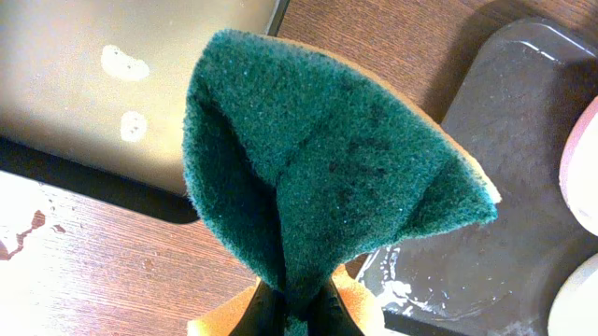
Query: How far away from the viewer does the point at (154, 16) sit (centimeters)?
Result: The range from the camera to the point at (154, 16) is 21.0 centimeters.
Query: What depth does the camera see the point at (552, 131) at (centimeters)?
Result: The depth of the point at (552, 131) is 27.4 centimeters.
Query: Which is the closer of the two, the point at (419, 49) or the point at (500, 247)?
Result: Looking at the point at (419, 49) and the point at (500, 247), what sits nearer the lens is the point at (419, 49).
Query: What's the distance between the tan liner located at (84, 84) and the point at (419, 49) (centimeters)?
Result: The point at (419, 49) lies at a distance from the tan liner located at (84, 84) of about 25.4 centimeters.
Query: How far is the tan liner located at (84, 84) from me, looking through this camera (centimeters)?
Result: The camera sees the tan liner located at (84, 84) at a depth of 21.5 centimeters.
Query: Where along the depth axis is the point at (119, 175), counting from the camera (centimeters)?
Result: The distance between the camera and the point at (119, 175) comes out to 23.4 centimeters.
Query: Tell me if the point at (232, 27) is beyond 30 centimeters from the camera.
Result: no
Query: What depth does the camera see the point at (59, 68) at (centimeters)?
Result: The distance from the camera to the point at (59, 68) is 21.1 centimeters.
